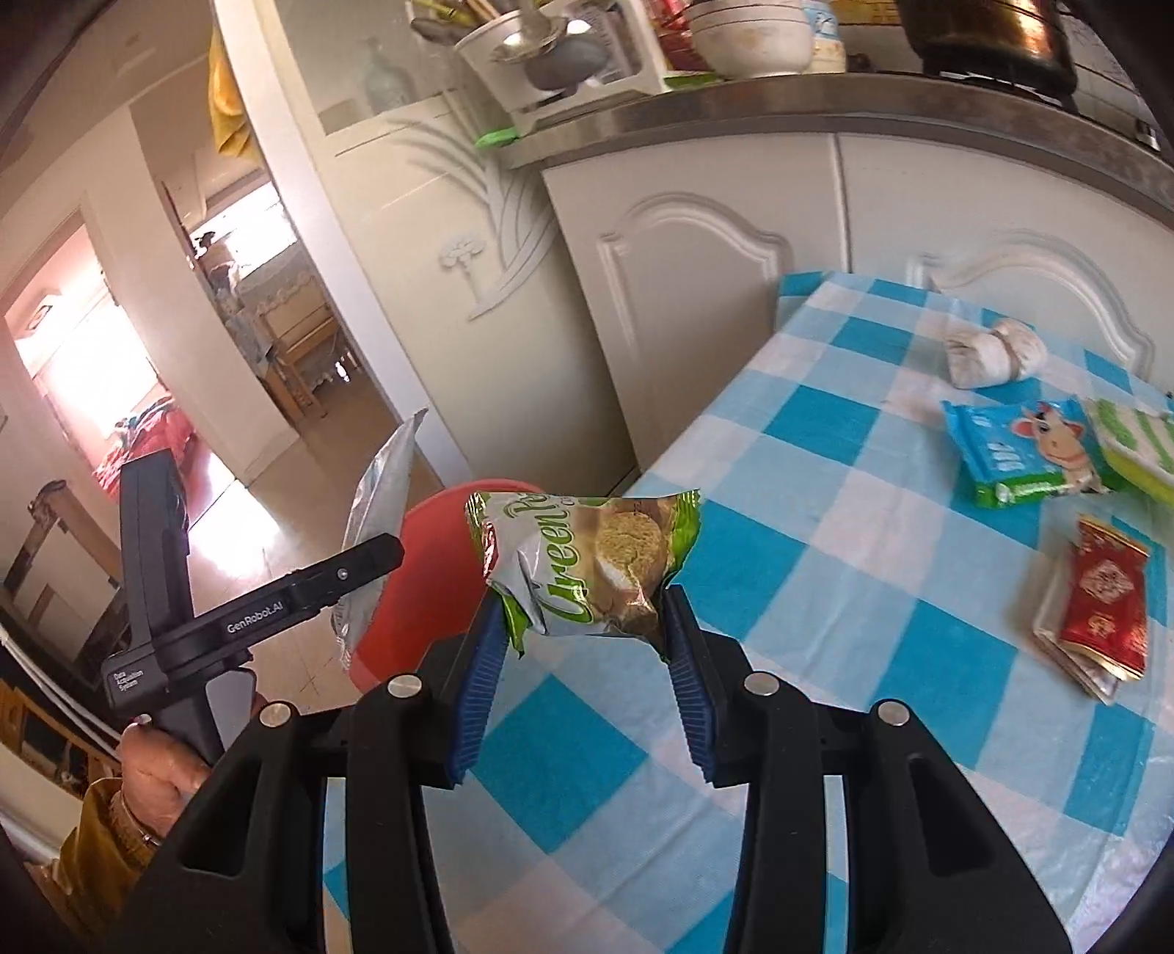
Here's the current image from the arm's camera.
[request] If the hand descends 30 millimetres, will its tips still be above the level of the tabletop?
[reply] Yes
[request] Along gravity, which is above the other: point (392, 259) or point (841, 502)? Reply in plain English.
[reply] It's point (392, 259).
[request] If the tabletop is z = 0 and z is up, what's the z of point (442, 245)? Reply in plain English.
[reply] Its height is 79 millimetres.
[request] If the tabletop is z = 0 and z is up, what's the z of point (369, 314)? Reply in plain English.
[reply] Its height is 56 millimetres.
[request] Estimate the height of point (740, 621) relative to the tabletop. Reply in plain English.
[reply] It's 0 millimetres up.
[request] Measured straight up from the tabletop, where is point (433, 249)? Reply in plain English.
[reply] Its height is 80 millimetres.
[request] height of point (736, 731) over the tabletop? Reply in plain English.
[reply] It's 90 millimetres up.
